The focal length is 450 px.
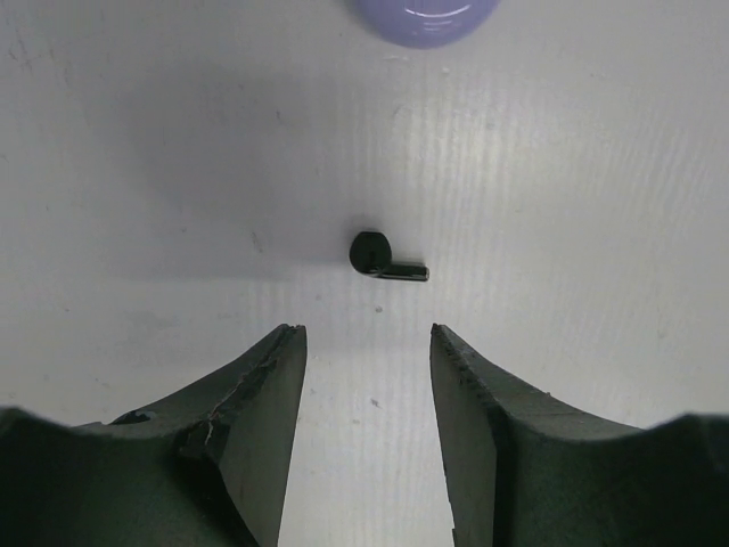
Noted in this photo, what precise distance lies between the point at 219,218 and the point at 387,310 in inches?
2.89

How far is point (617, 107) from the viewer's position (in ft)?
0.508

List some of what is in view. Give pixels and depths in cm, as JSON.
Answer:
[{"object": "black earbud", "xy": [383, 258], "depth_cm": 16.6}]

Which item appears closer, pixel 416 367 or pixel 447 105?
pixel 447 105

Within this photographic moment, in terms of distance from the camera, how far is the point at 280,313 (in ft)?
0.578

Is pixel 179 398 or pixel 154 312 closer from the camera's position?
pixel 179 398

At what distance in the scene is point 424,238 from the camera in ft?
0.553

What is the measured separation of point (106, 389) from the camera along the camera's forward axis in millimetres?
183

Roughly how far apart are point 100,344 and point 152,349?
1.9 centimetres

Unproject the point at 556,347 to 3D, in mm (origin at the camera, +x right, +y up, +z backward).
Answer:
(85, -31, -198)

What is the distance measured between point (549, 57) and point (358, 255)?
9.2 centimetres

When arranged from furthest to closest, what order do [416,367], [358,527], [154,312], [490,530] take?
[358,527], [416,367], [154,312], [490,530]

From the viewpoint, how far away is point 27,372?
175mm

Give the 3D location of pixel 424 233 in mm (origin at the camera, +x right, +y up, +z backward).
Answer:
(22, 17, -168)

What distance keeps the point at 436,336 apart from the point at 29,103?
0.142 meters

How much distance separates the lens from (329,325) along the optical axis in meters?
0.181

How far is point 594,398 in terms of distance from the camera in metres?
0.215

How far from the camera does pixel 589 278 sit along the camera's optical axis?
0.184 meters
